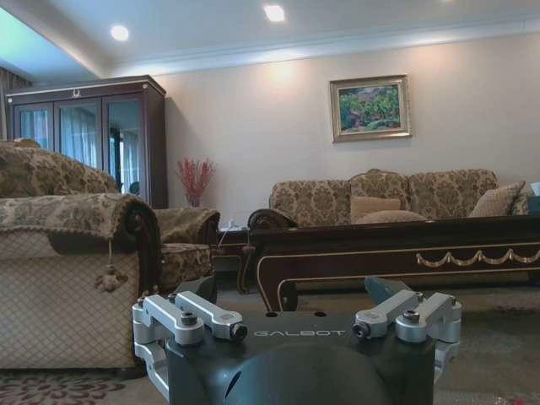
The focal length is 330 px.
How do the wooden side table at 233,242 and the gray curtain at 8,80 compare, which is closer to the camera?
The wooden side table is closest.

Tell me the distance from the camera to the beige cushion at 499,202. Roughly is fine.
It's roughly 101 inches from the lens.

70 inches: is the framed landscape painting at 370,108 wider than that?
No

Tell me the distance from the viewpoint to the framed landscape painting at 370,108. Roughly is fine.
Around 136 inches.

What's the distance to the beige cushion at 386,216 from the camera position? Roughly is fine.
It's about 99 inches away.

